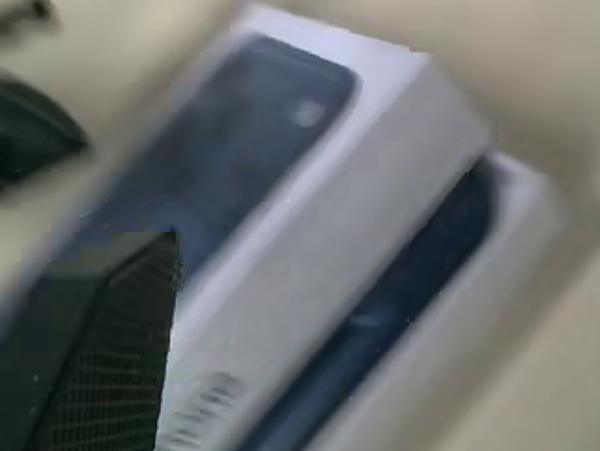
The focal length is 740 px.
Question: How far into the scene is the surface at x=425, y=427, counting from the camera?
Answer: about 151 millimetres

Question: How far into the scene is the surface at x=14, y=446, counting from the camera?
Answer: about 59 millimetres

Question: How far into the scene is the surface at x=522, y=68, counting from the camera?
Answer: about 180 millimetres

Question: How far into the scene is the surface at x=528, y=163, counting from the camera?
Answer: about 166 millimetres

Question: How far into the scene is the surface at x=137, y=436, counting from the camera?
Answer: about 83 millimetres

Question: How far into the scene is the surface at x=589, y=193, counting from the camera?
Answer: about 156 millimetres

